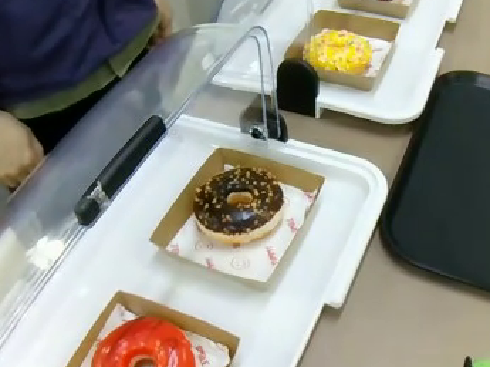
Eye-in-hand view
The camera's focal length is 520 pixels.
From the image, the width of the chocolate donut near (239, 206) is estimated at 9 centimeters.
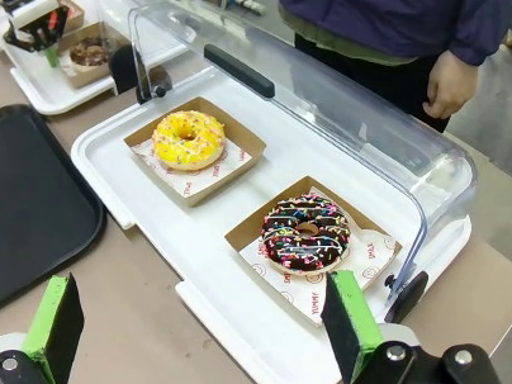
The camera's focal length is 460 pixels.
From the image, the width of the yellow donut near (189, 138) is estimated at 9 centimeters.
